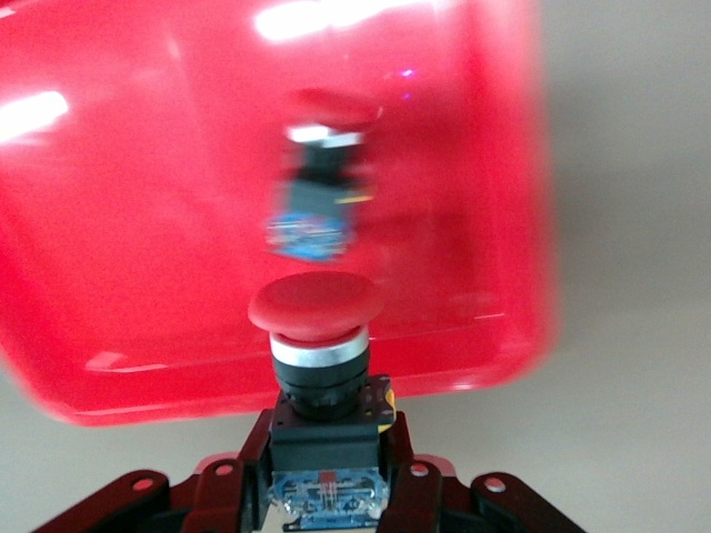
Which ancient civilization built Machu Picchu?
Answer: The Inca
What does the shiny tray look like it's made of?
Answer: Plastic
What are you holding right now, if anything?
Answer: A red mushroom-head push button
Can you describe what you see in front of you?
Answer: I see a shiny red tray on a plain grey surface, with a blurry switch-like object lying in it. Closer to me, my dark gripper has a similar part between its jaws, with a red mushroom-shaped cap, a silver ring and a bluish clear block at its base. Bright lights reflect off the tray.
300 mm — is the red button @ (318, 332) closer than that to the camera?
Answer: yes
